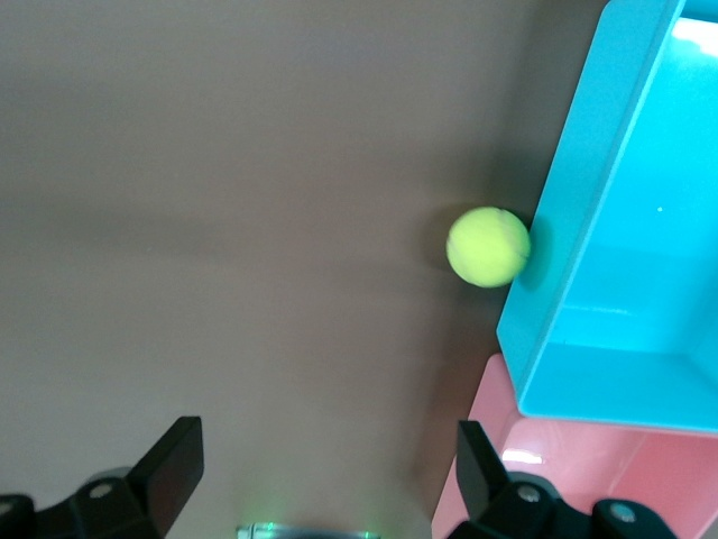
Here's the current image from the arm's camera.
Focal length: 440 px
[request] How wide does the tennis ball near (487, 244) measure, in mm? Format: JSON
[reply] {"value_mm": 69}
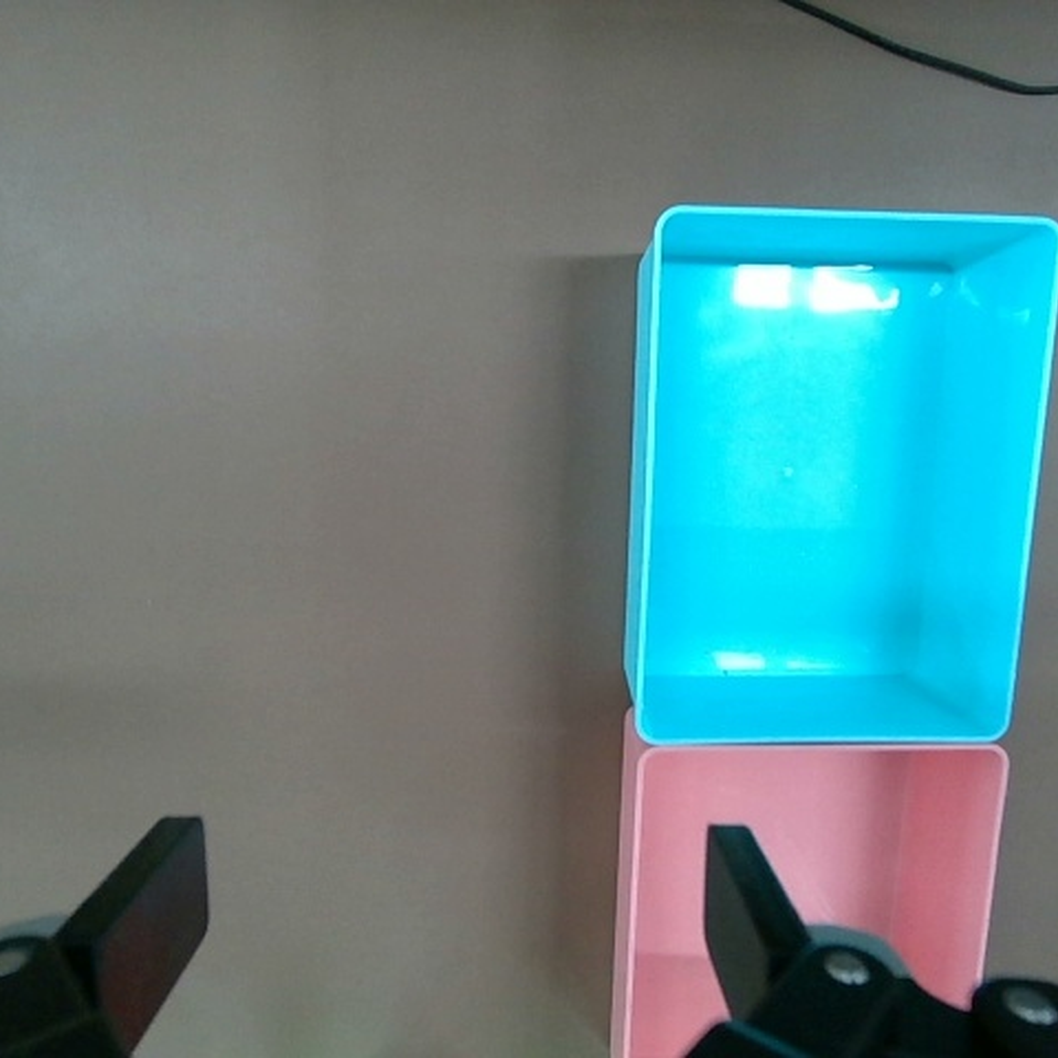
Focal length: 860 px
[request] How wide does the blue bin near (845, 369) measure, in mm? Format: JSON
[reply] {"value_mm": 247}
